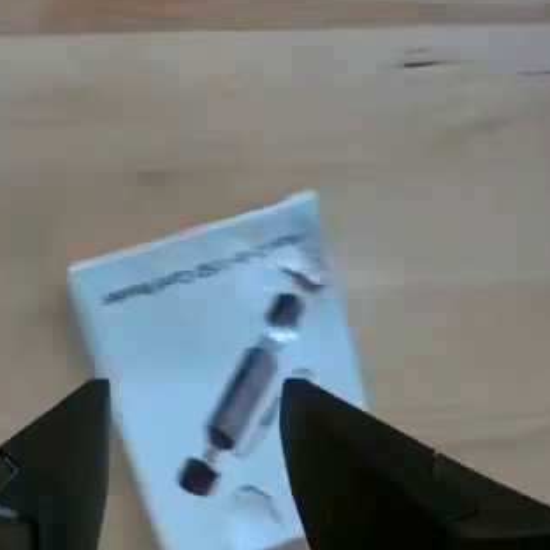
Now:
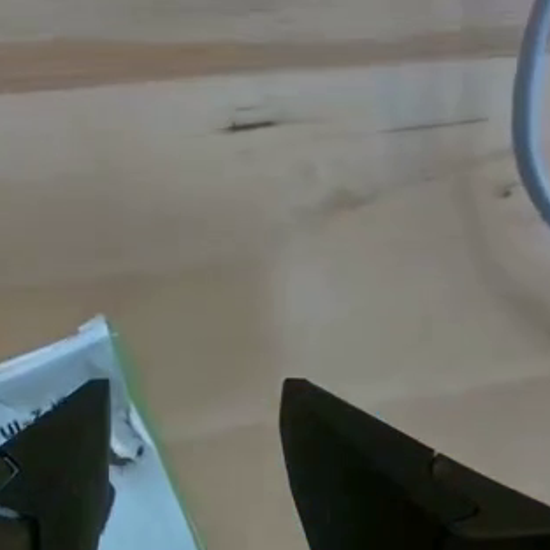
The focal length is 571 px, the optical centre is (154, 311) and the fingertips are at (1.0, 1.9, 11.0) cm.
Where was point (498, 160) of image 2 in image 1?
out of view
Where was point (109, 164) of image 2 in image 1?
[317, 84]
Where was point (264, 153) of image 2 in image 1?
[426, 85]
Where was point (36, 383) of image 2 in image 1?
[263, 225]
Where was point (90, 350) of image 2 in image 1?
[302, 207]
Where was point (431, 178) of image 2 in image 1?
out of view
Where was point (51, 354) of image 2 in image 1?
[277, 205]
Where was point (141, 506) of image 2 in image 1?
[321, 336]
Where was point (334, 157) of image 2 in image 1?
[479, 91]
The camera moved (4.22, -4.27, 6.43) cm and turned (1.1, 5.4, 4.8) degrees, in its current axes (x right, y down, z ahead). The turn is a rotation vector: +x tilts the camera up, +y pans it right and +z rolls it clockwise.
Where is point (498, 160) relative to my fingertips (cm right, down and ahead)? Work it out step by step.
Same point in image 1: out of view, so can't triangulate
Depth ≈ 15.2 cm
Right of the camera = (x − centre x) × depth ÷ focal length = (498 − 154) × 15.2 ÷ 571 = 9.2 cm
Down from the camera = (y − centre y) × depth ÷ focal length = (160 − 311) × 15.2 ÷ 571 = -4.0 cm
From the fingertips = (right, down, depth) − fingertips = (9.2, -4.0, 15.2) − (1.0, 1.9, 11.0) = (8.2, -5.9, 4.2) cm
Between the fingers? no
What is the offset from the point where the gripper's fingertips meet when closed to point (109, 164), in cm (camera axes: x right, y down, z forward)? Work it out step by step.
Same point in image 1: (317, 84)
Lens distortion: small
Without the rotation = (317, 84) rotated by (-1.1, -5.4, -4.8) degrees = (241, 91)
Shift in x = 241 − 109 = 132 px
Pixels from centre = 241 − 154 = 87 px
Depth = (focal length × move right − pixels from centre × move ahead) ÷ shift = (571 × 4.22 − 87 × 6.43) ÷ 132 = (2409.62 − 559.41) ÷ 132 = 1850.21 ÷ 132 = 14.0 cm
Right of the camera = (x − centre x) × depth ÷ focal length = (109 − 154) × 14.0 ÷ 571 = -1.1 cm
Down from the camera = (y − centre y) × depth ÷ focal length = (164 − 311) × 14.0 ÷ 571 = -3.6 cm
From the fingertips = (right, down, depth) − fingertips = (-1.1, -3.6, 14.0) − (1.0, 1.9, 11.0) = (-2.1, -5.5, 3.0) cm
Between the fingers? no
